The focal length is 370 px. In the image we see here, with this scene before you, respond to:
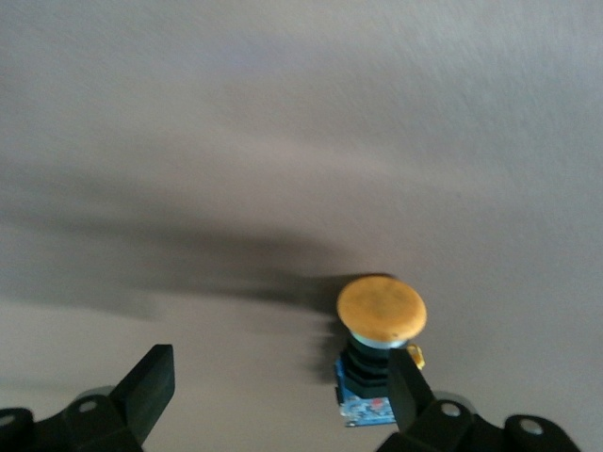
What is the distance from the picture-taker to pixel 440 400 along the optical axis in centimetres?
10.9

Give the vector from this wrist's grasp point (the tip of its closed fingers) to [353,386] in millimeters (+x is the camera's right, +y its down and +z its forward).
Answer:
(35, 15, 16)

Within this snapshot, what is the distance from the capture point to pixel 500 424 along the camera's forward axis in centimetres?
24.8

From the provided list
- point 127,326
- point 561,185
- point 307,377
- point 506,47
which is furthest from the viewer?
point 307,377

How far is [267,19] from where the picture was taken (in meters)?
0.124

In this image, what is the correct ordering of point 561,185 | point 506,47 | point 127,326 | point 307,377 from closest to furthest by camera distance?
point 506,47
point 561,185
point 127,326
point 307,377

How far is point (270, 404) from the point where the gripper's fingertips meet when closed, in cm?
7.4

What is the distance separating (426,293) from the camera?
187 millimetres

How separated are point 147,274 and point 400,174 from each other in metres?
0.124

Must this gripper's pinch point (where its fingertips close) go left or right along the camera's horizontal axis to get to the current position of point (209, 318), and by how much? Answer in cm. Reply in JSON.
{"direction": "left", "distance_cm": 3.8}

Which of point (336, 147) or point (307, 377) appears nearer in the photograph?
point (336, 147)

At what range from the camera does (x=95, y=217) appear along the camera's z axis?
0.513 feet

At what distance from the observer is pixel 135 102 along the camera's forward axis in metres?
0.135

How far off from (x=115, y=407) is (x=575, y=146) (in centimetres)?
19.6

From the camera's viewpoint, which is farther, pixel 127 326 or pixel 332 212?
pixel 127 326

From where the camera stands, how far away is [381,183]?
156mm

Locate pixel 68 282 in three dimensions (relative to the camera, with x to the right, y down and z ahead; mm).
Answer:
(-112, 25, 172)

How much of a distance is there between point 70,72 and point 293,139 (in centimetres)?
8.3

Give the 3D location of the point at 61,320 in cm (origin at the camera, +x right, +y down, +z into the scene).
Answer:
(-12.2, 4.6, 18.2)

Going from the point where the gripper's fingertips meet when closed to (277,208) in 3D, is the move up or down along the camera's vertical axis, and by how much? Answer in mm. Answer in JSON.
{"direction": "up", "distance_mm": 72}

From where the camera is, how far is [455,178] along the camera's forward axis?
0.157 m

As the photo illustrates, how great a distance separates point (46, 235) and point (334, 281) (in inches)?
5.18

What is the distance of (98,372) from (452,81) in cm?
22.7

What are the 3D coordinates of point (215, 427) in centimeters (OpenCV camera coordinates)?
(-5.7, 12.6, 23.1)

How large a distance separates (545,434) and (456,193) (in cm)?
9.6

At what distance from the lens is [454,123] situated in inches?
5.72
